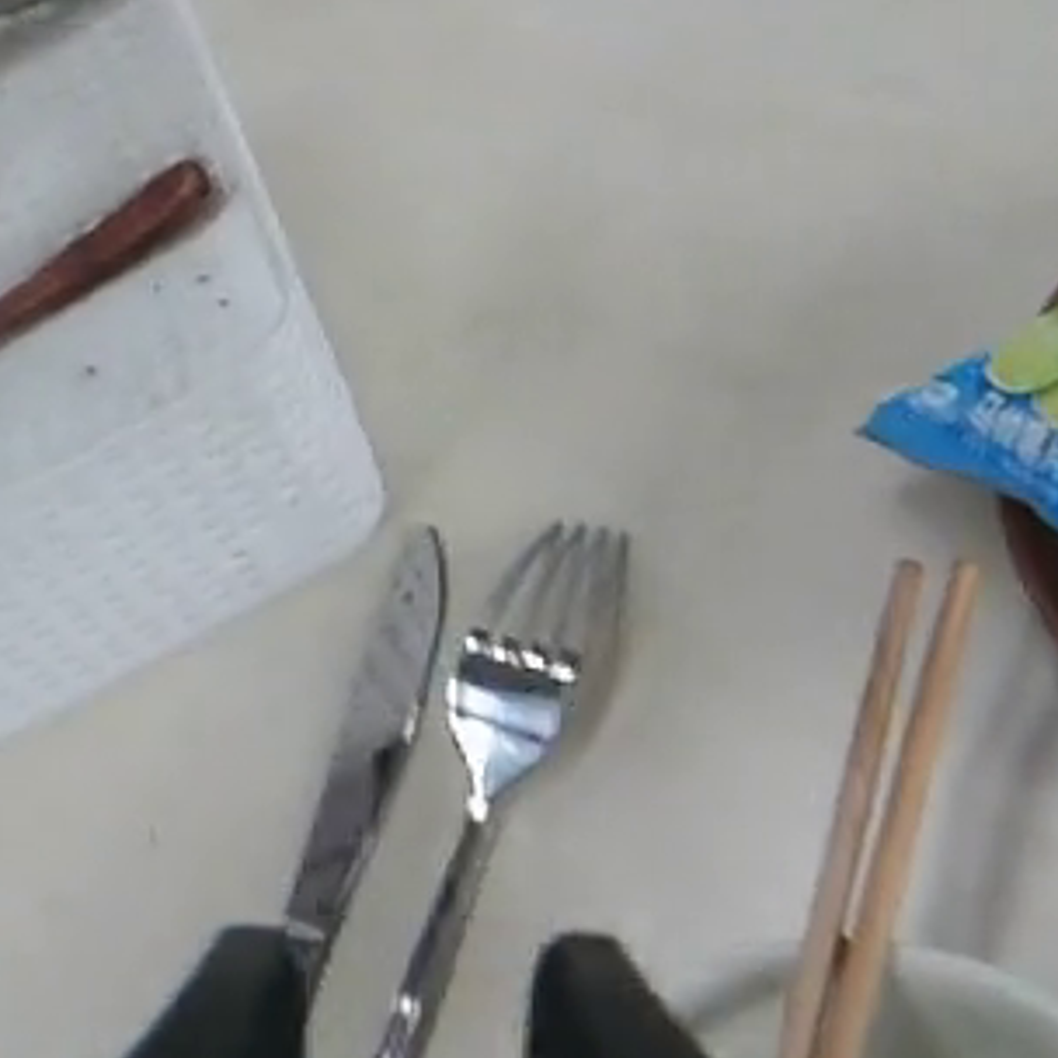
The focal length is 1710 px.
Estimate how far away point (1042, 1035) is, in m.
0.281
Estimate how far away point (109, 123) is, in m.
0.466
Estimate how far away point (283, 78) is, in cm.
49.1
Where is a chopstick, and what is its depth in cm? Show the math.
Location: (840, 972)
Edges: (828, 849), (909, 869)
Apparent size = √((909 − 828)² + (869 − 849)²) = 83 px
Actual size ≈ 1.3 cm
Depth = focal length × actual size ÷ apparent size = 1710 × 1.3 ÷ 83 = 26.8 cm
